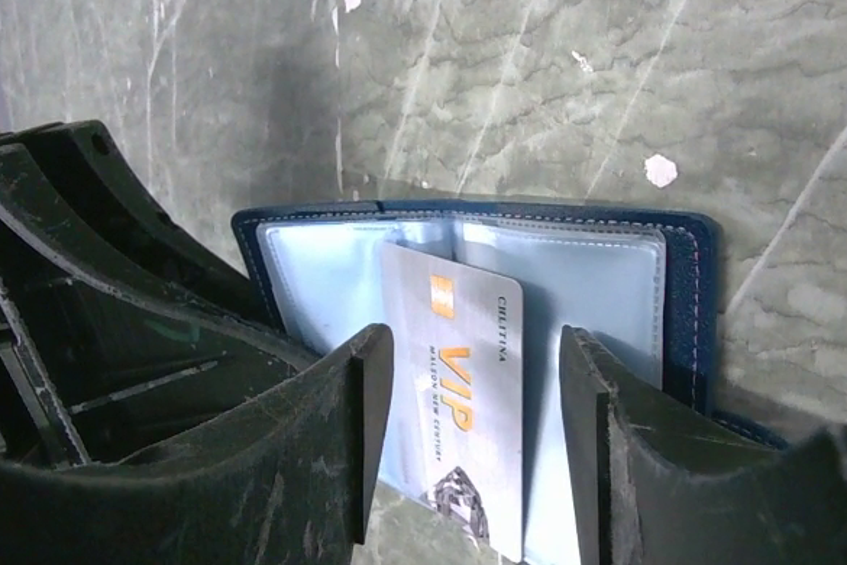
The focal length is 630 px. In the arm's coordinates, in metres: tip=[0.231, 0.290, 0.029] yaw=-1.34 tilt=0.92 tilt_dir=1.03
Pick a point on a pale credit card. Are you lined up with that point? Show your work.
Pale credit card: pixel (452, 306)
Where the gripper would land if it went straight down: (513, 327)
Gap right in the image ≈ -0.022 m
Gap up in the image ≈ 0.000 m
Image right, in the arm's axes = (cos(yaw), sin(yaw)) = (cos(-1.34), sin(-1.34)) = (0.229, -0.973)
Image up, in the arm's axes = (-sin(yaw), cos(yaw)) = (0.973, 0.229)
Move = gap right * image right + gap up * image up = -0.022 * (0.229, -0.973) + 0.000 * (0.973, 0.229) = (-0.005, 0.021) m
New position = tip + move = (0.231, 0.290) + (-0.005, 0.021) = (0.226, 0.311) m
Length of the move = sqrt((-0.005)^2 + 0.021^2) = 0.022 m
Lined up (within 0.02 m)? 0.022 >= 0.02, so no
